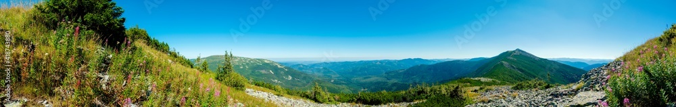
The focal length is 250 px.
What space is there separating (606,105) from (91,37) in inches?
675

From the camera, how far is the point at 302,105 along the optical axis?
26.2 meters

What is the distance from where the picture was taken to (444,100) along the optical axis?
21.8 meters

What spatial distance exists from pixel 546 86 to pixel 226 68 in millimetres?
42368

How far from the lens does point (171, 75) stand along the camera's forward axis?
8.47m

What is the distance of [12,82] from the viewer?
4953 mm

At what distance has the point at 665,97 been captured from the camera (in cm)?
589

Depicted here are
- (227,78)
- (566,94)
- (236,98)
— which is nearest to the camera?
(236,98)

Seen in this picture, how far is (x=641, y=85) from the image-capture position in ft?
20.5

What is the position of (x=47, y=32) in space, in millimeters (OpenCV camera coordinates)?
(-10160, -745, 8836)

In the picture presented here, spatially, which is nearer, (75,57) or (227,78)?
(75,57)

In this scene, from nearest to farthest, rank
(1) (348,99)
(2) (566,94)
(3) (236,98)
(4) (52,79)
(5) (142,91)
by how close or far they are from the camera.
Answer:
1. (4) (52,79)
2. (5) (142,91)
3. (3) (236,98)
4. (2) (566,94)
5. (1) (348,99)

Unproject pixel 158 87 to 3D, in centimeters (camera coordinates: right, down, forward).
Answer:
(-510, 97, 717)

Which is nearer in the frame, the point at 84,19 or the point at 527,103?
the point at 84,19

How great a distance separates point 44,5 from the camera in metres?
10.9

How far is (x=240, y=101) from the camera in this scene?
10617 mm

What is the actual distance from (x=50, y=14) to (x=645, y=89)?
19838 mm

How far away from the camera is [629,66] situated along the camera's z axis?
1305cm

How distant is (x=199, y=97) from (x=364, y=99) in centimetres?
3244

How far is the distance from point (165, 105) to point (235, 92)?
7487 millimetres

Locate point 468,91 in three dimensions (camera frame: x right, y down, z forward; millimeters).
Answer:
(32314, 9268, 62375)

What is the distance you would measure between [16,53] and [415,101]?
38.4 meters

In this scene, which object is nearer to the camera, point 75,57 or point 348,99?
point 75,57
